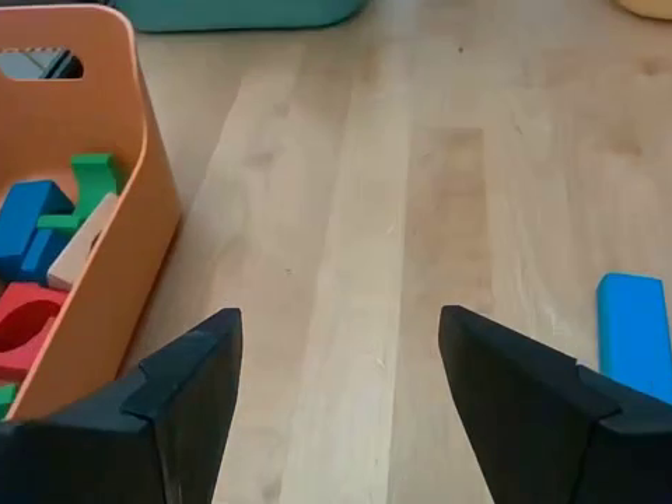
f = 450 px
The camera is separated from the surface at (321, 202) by 293 mm.
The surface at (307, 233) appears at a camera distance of 280 mm.
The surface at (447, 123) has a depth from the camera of 324 mm.
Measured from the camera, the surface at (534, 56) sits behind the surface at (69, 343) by 182 mm.
